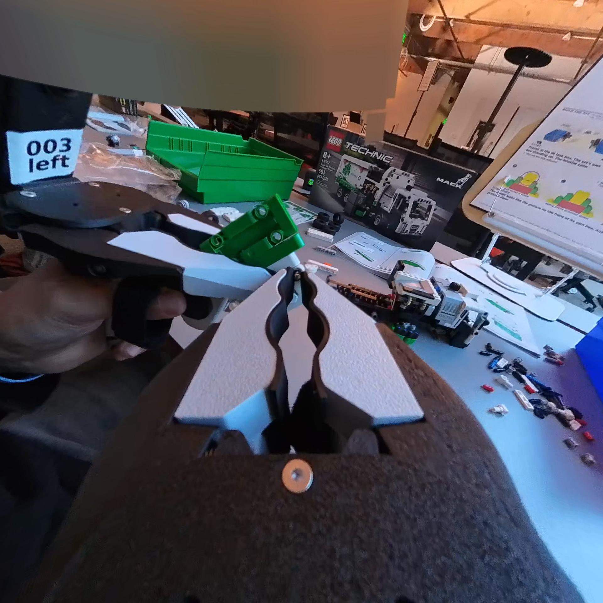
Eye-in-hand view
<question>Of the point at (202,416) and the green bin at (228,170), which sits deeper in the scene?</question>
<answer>The green bin at (228,170)</answer>
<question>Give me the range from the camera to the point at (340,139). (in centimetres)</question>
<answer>Approximately 61.6cm</answer>
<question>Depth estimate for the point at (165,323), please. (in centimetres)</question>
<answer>Approximately 16.2cm</answer>
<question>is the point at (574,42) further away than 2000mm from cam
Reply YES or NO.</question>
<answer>YES</answer>
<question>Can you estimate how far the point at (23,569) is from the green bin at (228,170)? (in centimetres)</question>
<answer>Approximately 55.0cm</answer>
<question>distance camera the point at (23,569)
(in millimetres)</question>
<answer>Approximately 140mm</answer>
